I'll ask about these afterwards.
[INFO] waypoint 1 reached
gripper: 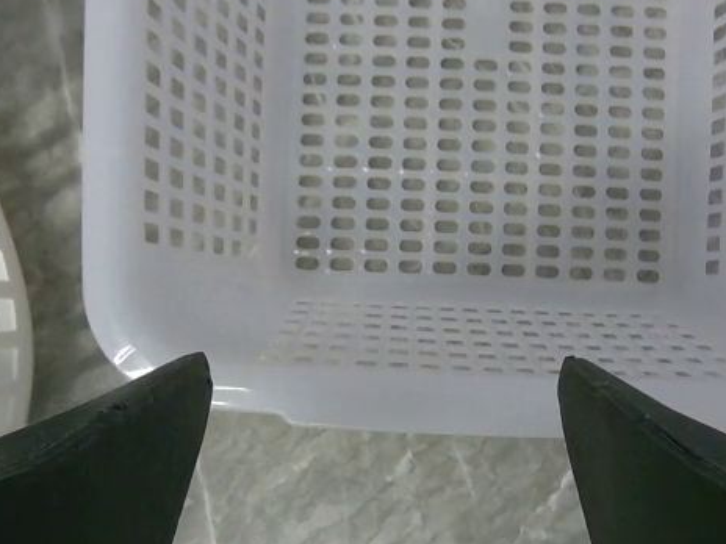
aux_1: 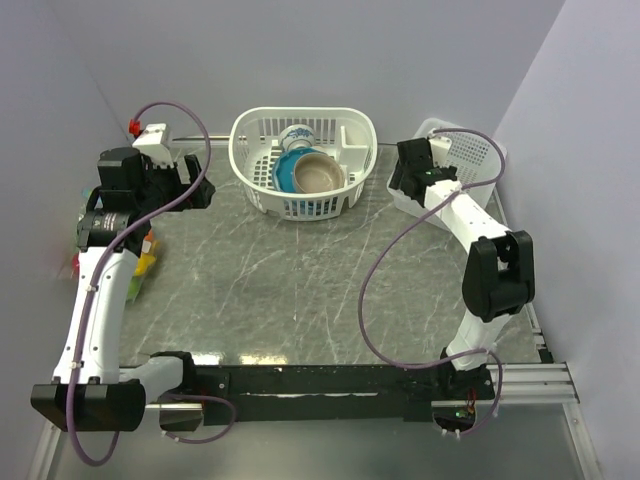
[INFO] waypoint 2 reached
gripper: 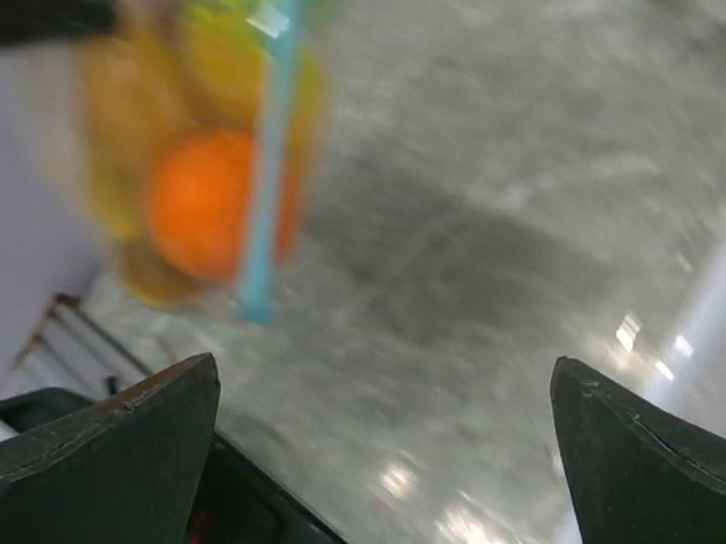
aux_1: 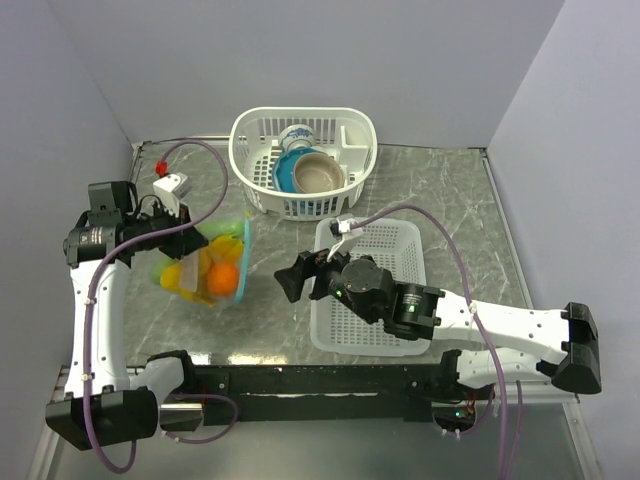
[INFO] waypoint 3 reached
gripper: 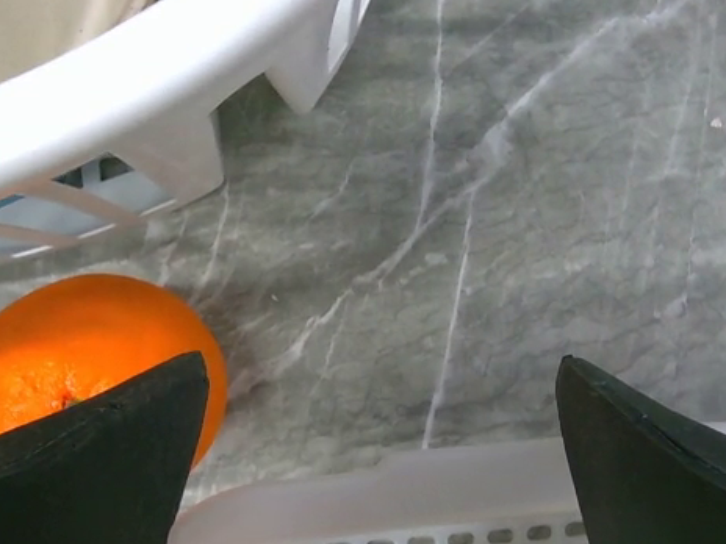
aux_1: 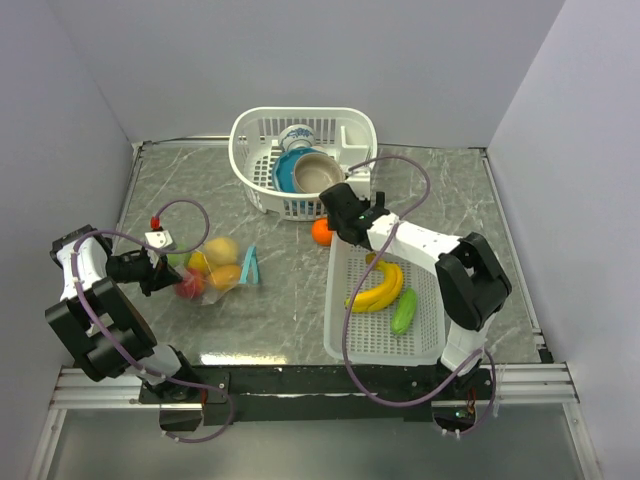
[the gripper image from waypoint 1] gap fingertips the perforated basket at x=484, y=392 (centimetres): 4.9
